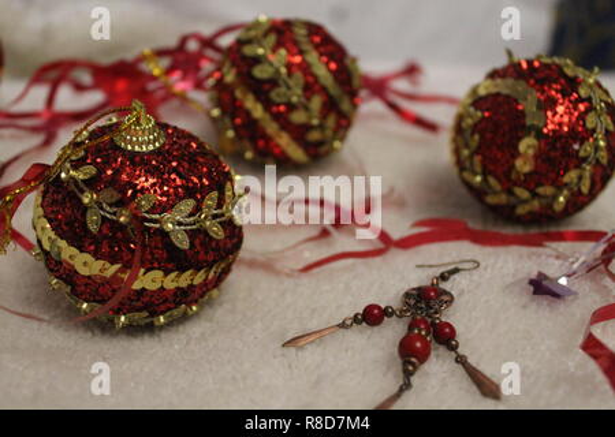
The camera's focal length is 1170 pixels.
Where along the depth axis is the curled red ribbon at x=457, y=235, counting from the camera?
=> 406 millimetres
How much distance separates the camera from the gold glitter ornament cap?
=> 339 millimetres
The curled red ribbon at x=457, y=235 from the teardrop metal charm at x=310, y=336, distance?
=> 76 millimetres
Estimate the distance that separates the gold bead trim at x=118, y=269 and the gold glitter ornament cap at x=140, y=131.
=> 41 millimetres
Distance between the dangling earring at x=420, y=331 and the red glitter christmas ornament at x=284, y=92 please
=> 102 millimetres
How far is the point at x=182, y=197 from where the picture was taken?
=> 336 millimetres
